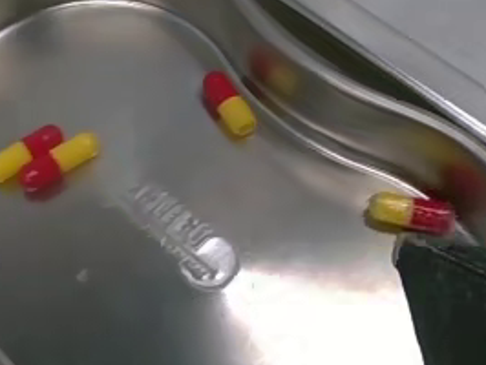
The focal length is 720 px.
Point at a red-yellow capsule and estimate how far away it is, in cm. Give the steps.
Pixel: (412, 214)
Opposite edges: (368, 206), (454, 220)
Span in pixels = √((454 - 368)² + (220 - 206)²) = 87 px
True span ≈ 2.0 cm
Depth = focal length · true span / span in pixels = 720 · 2.0 / 87 = 16.6 cm
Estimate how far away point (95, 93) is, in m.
0.200
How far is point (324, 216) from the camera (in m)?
0.178
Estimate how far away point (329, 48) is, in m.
0.186
